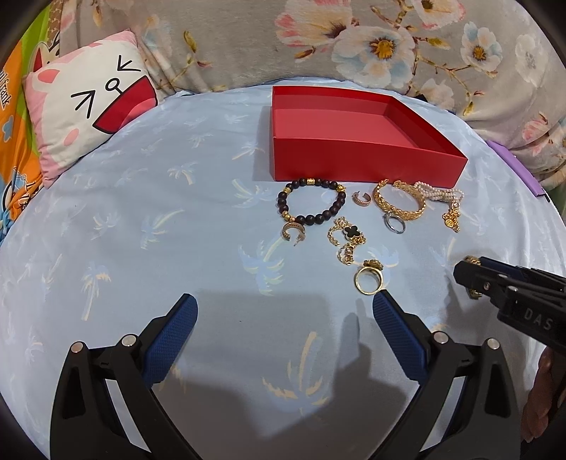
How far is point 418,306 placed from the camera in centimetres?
12.7

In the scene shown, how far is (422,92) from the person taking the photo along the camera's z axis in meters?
0.435

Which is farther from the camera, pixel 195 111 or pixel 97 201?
pixel 195 111

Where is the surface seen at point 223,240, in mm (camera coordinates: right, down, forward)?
(-46, 9, 165)

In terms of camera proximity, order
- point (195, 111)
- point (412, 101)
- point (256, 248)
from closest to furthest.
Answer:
point (256, 248), point (195, 111), point (412, 101)

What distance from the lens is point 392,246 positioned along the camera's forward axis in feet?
0.536

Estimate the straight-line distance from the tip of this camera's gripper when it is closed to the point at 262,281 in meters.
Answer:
0.018

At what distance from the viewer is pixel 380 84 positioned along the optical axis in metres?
0.448

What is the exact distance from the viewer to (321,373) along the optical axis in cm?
10.2

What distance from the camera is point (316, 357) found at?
0.109m

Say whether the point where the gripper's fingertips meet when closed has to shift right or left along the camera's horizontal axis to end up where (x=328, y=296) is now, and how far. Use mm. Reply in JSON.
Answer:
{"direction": "right", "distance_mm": 30}

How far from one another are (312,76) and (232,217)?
19.37 inches

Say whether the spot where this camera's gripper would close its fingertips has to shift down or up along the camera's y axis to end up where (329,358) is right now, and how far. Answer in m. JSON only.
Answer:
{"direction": "down", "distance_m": 0.040}

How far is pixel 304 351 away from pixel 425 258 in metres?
0.125

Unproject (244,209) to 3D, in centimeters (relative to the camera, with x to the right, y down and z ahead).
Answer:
(-3.4, -1.8, 19.0)

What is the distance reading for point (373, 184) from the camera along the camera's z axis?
0.719 feet

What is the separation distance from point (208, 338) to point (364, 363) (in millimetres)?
95

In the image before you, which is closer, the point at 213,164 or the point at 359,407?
the point at 359,407

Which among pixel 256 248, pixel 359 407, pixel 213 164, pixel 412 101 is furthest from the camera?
pixel 412 101

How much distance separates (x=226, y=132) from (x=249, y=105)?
12.4 centimetres

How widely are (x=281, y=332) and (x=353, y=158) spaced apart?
0.548ft

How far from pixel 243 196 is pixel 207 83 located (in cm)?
48.2

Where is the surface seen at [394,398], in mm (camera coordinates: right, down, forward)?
(66, 100, 86)

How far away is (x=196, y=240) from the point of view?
0.165m

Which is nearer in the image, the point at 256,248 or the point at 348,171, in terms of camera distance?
the point at 256,248

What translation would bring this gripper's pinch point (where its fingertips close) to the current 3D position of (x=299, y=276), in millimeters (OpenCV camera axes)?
(11, -3, 15)

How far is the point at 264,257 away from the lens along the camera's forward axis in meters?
0.156
